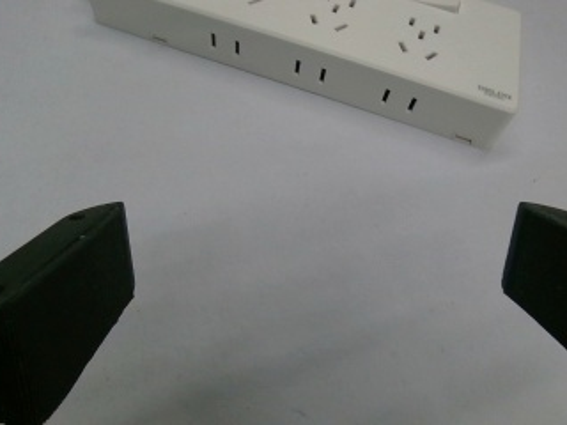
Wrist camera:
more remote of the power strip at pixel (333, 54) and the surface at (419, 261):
the power strip at pixel (333, 54)
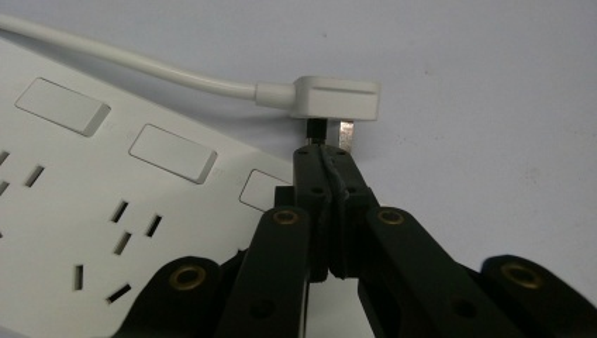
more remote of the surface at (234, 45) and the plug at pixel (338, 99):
the surface at (234, 45)
